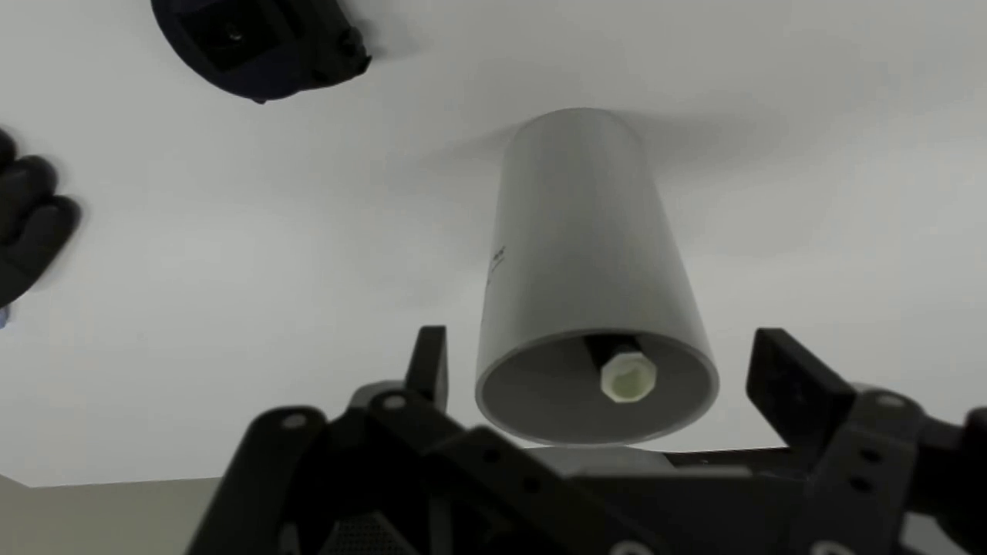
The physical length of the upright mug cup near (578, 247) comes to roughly 0.145 m.
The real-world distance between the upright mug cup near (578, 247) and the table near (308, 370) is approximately 0.314 m.
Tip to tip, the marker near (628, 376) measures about 0.021 m.
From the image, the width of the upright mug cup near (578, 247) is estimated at 0.077 m.
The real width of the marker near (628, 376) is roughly 0.014 m.
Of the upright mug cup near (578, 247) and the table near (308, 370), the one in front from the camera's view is the upright mug cup.
